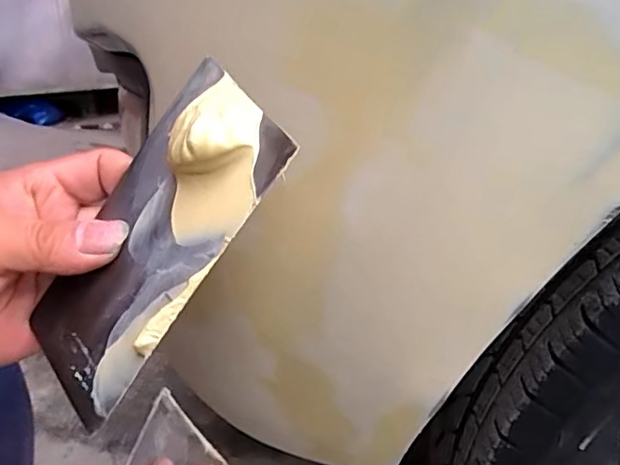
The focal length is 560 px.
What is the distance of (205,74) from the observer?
0.233 metres

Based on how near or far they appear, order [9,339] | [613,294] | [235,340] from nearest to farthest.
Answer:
[9,339] < [613,294] < [235,340]

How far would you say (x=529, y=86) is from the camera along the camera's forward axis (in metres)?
0.241

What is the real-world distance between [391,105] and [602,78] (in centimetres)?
8.8

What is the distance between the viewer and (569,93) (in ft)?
0.771

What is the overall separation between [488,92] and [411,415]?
17.6 centimetres

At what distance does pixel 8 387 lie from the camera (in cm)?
38.4

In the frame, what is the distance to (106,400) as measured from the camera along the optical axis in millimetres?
201

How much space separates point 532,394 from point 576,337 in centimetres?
4.4

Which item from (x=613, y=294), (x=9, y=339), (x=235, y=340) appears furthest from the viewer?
(x=235, y=340)

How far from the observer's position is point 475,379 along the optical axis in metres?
0.375

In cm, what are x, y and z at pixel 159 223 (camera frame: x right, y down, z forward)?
(-5.8, -0.3, 21.7)

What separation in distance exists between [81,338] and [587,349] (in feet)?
0.858

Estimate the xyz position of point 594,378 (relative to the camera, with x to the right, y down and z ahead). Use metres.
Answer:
(0.158, 0.081, 0.311)

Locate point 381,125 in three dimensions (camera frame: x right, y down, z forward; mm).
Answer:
(34, -51, 266)

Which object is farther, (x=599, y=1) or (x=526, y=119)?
(x=526, y=119)

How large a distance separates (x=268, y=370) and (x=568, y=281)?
186 mm

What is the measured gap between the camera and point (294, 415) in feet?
1.184

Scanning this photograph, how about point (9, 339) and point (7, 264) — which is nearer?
point (7, 264)

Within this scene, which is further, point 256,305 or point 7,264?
point 256,305

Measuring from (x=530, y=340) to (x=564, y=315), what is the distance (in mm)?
27

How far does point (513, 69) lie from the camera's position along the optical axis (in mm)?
240

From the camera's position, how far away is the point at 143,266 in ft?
0.712
